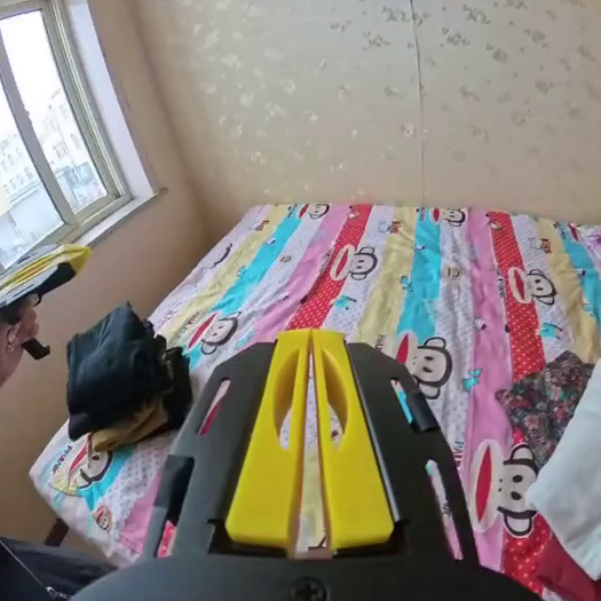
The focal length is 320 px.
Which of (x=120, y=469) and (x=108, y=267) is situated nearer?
(x=120, y=469)

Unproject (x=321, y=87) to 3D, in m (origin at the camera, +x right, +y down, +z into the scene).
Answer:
(0.092, -1.021, 1.371)

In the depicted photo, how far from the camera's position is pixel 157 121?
1668 millimetres

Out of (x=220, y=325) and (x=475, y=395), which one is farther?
(x=220, y=325)

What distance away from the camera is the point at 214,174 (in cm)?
188.7

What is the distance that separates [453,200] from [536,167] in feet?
1.437

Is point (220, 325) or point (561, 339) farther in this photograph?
point (220, 325)

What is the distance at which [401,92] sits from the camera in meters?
1.250

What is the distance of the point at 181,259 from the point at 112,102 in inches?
40.01

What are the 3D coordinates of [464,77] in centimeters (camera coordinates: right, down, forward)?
(67.7, -97.3, 109.6)

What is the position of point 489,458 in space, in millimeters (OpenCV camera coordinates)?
(418, 334, 573)

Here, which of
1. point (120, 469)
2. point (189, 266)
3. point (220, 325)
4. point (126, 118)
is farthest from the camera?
point (189, 266)

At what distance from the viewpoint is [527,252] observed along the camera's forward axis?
1118 millimetres

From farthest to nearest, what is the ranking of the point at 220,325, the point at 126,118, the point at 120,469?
the point at 126,118, the point at 220,325, the point at 120,469

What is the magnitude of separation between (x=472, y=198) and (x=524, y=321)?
793 mm

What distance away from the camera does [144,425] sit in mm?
703

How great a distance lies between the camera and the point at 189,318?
3.846 feet

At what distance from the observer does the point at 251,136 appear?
5.436 ft

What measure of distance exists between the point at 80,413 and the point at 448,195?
170.4 centimetres

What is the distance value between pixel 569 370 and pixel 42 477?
1402 millimetres

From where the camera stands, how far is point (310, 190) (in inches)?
68.29

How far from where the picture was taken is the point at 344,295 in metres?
1.112

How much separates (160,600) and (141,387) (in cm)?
79.3
